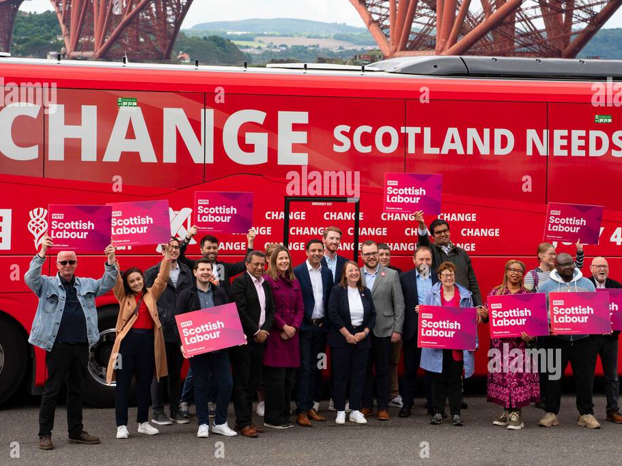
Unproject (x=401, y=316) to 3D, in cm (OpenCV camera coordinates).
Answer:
(74, 68, 850)

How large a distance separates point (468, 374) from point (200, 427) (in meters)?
2.18

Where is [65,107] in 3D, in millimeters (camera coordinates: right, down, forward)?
(-2019, -1032, 8579)

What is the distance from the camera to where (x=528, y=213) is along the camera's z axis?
927 cm

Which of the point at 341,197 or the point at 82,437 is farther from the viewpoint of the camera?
the point at 341,197

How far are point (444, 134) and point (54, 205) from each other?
137 inches

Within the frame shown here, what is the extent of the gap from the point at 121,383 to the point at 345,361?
5.90 ft

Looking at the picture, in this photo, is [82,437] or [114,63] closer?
[82,437]

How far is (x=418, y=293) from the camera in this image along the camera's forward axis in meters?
8.53

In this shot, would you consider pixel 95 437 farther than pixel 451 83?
No

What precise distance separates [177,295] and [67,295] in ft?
3.06

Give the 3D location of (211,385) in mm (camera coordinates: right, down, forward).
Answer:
(-763, 1178, 8068)

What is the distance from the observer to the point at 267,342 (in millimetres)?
8035

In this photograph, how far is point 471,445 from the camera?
24.7 ft

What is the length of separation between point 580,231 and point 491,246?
84cm

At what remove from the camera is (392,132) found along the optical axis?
9120 millimetres

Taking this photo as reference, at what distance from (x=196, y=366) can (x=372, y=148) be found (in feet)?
8.59

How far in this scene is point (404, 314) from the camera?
858cm

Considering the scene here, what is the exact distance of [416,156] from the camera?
9121 millimetres

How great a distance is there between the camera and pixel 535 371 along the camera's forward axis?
8.12 metres

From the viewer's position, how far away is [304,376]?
8239 millimetres
